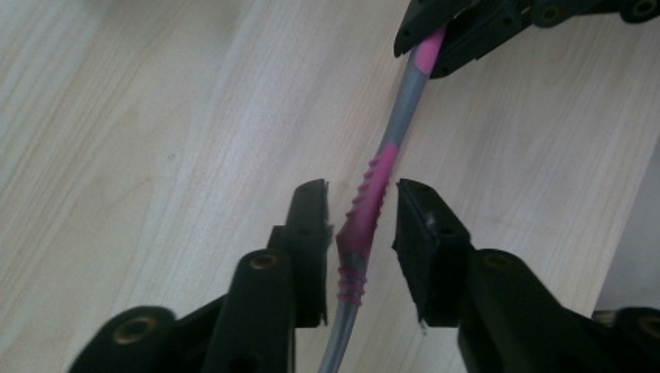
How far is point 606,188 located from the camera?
0.608 feet

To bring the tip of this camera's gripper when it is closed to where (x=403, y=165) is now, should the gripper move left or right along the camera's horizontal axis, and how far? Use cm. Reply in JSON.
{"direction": "right", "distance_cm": 2.8}

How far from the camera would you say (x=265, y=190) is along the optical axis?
167 millimetres

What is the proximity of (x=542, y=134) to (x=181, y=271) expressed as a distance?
201 millimetres

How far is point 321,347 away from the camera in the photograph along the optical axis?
0.167 m

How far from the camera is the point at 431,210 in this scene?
0.278ft

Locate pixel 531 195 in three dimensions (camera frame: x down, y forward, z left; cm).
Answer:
(0.5, 18.1, -11.0)

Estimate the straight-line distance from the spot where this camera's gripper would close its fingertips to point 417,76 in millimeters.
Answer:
52

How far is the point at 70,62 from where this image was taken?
16.0 cm

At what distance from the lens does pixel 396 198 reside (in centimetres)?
17.4

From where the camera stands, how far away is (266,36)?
0.170 m

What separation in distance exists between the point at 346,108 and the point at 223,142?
6.4cm

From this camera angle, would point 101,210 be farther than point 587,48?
No

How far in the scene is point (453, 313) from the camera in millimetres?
79

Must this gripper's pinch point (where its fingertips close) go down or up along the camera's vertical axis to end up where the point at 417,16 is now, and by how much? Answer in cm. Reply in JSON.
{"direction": "up", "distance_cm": 6.6}

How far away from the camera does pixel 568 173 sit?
183 millimetres

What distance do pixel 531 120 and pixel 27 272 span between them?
26.3 centimetres

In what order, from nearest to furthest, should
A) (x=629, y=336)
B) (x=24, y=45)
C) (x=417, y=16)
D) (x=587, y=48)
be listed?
(x=629, y=336) → (x=417, y=16) → (x=24, y=45) → (x=587, y=48)

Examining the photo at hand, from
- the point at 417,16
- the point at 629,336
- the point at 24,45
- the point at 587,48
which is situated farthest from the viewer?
the point at 587,48

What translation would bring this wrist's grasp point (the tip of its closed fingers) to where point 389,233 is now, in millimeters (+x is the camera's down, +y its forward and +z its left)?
(18, 60, -21)

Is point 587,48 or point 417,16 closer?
point 417,16

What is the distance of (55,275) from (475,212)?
0.208 m

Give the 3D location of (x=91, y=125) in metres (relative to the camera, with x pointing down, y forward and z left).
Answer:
(-0.029, 0.160, 0.114)

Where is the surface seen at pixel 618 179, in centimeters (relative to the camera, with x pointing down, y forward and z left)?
(-0.4, 18.6, -16.2)

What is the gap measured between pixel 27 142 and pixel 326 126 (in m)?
0.141

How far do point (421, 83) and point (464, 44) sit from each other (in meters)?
0.020

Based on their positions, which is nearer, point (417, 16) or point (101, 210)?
point (417, 16)
